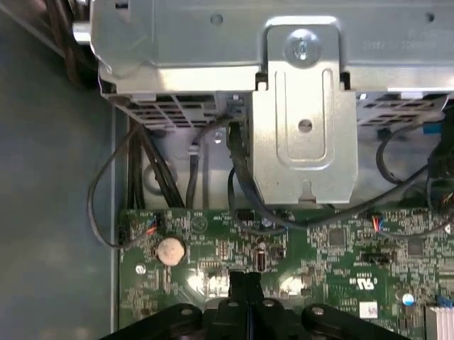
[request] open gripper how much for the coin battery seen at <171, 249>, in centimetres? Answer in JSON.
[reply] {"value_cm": 2.1}
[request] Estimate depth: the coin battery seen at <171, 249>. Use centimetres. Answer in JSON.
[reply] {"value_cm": 20.3}
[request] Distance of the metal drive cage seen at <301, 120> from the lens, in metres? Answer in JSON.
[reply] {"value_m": 0.130}
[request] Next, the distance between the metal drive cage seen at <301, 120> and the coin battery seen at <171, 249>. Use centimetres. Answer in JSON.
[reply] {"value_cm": 13.1}
